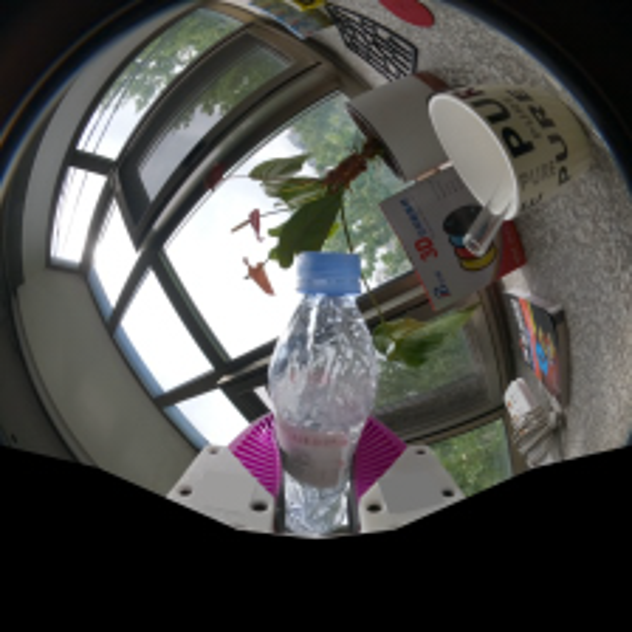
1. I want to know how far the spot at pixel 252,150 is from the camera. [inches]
27.1 in
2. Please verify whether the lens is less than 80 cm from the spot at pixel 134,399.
No
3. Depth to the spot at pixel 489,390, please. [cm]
68.5 cm
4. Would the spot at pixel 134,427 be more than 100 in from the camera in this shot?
No
